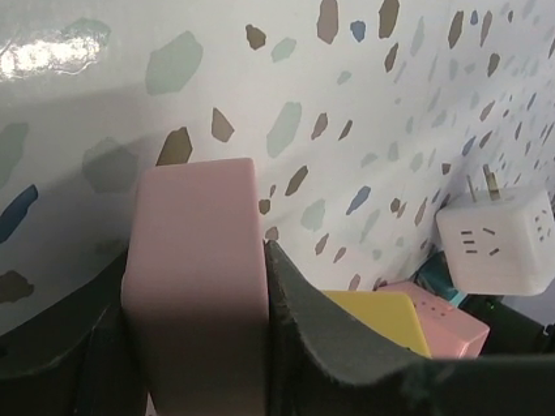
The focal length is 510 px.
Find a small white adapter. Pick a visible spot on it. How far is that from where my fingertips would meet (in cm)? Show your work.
Where the fingertips would meet: at (207, 247), depth ≈ 14.8 cm
Small white adapter: at (499, 244), depth ≈ 31.1 cm
Forward = object depth − fingertip depth = 31.1 − 14.8 = 16.3 cm
Right of the fingertips ≈ 17.1 cm
Down from the fingertips ≈ 2.6 cm
Straight-line distance = √(forward² + right² + down²) = √(16.3² + 17.1² + 2.6²) = 23.8 cm
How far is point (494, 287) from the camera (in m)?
0.321
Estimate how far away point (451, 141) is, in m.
0.308
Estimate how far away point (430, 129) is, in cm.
27.7
